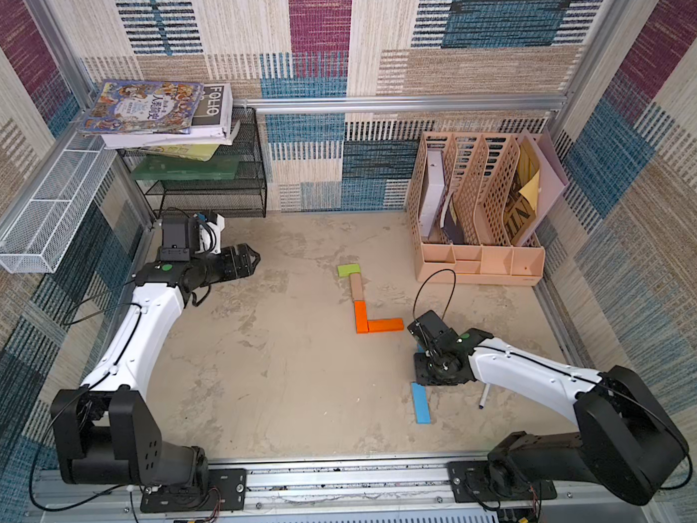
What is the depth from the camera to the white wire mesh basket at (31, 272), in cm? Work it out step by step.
True span ≈ 7.4 cm
Opposite edges: (9, 273), (53, 272)
Span in pixels = √((53 − 9)² + (273 − 272)²) = 44 px
Focal length ≈ 380 px
Depth = focal length × true span / span in pixels = 380 × 7.4 / 44 = 63.9 cm
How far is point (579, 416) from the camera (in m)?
0.446
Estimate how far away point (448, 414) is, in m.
0.844
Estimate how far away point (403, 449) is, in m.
0.796
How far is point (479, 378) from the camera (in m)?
0.615
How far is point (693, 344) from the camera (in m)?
0.669
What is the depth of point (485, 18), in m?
0.820
